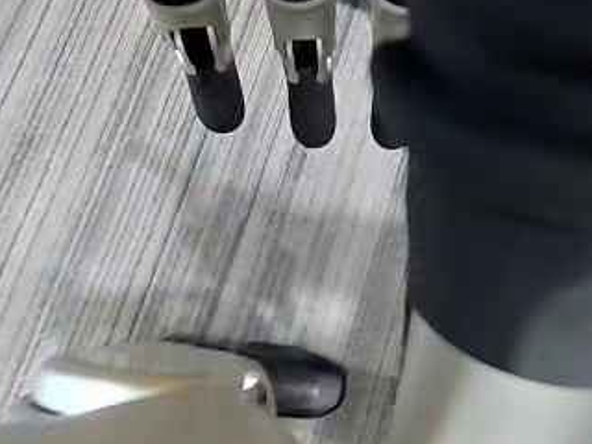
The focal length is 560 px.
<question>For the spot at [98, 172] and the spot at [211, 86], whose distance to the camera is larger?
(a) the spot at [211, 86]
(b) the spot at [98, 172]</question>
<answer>b</answer>
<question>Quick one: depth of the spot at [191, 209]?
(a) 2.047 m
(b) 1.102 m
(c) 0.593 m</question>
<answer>c</answer>
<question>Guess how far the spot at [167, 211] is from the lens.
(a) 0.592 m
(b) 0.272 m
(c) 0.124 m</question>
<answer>a</answer>
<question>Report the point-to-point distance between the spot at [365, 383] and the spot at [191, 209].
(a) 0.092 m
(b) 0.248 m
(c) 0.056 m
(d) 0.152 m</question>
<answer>b</answer>
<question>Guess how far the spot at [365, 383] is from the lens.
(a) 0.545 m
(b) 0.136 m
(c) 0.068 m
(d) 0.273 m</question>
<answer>a</answer>
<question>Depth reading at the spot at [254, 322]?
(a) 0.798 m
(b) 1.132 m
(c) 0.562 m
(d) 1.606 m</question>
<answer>c</answer>
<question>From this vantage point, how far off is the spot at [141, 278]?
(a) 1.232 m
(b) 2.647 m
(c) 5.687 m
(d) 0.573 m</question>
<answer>d</answer>
